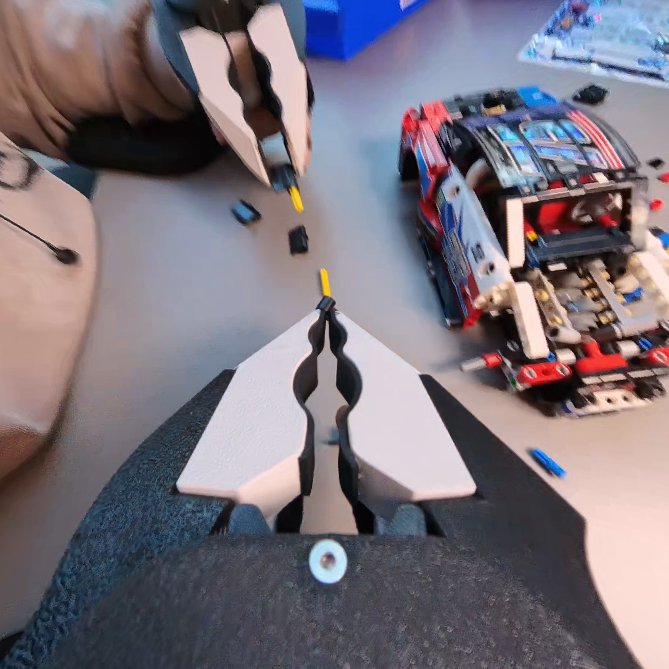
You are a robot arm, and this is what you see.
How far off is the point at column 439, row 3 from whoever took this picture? about 44.4 centimeters
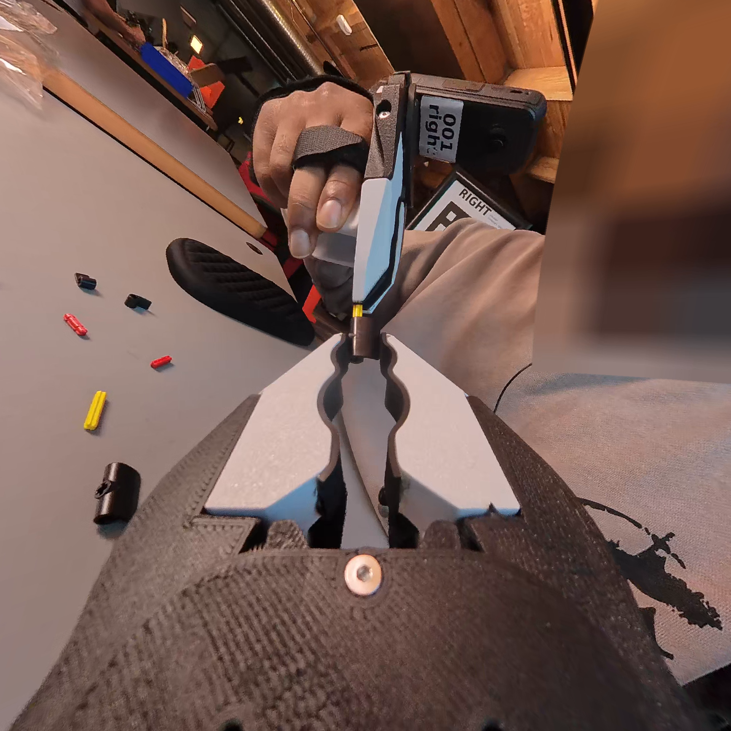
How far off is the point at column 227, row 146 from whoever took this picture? about 491.5 centimeters
